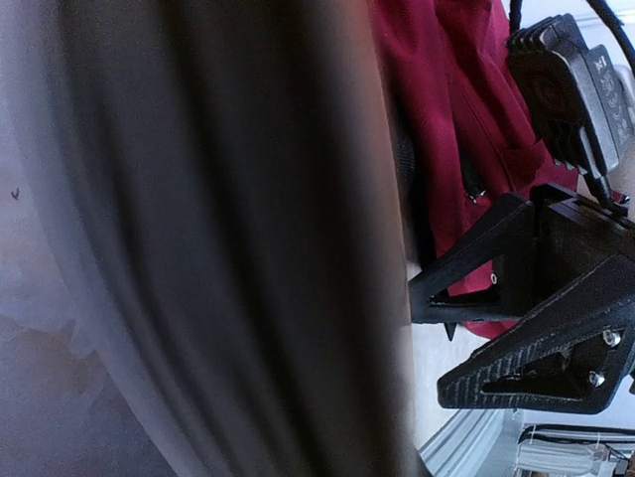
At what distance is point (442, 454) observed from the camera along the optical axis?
250mm

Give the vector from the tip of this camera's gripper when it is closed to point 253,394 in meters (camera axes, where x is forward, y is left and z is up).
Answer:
(0.021, 0.024, -0.004)

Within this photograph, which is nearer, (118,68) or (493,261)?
(118,68)

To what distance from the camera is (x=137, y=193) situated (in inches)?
3.58

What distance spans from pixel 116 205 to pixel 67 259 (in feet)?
0.069

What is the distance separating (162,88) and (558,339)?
5.41 inches

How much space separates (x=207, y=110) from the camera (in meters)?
0.101

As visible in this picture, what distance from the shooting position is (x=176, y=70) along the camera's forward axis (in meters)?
0.093

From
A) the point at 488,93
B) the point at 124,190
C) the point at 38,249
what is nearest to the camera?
the point at 38,249

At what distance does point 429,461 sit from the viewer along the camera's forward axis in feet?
0.757

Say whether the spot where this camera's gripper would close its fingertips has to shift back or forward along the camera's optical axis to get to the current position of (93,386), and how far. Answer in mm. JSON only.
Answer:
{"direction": "back", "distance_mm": 20}

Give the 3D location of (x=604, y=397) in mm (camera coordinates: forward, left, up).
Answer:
(86, -101, -56)

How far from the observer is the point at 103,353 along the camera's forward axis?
3.09 inches

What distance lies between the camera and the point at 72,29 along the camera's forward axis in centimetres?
7.1

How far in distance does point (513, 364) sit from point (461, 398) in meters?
0.021

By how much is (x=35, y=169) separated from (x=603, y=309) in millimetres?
159

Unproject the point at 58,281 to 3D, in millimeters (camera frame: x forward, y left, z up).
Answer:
(71, 65, -11)

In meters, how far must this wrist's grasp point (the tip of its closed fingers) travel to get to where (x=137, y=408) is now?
0.054

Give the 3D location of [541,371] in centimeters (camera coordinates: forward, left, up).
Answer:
(10.4, -8.1, -4.8)

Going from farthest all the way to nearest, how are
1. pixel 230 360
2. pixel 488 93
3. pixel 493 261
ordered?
pixel 488 93 > pixel 493 261 > pixel 230 360

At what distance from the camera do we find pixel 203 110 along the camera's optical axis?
0.328ft

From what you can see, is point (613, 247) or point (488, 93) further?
point (488, 93)

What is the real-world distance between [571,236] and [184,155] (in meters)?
0.142

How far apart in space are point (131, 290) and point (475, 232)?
139mm

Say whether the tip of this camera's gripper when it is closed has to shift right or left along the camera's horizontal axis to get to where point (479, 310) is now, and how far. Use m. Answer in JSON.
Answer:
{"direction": "right", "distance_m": 0.073}

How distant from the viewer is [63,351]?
0.228 feet

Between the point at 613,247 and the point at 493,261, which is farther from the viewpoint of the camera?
the point at 493,261
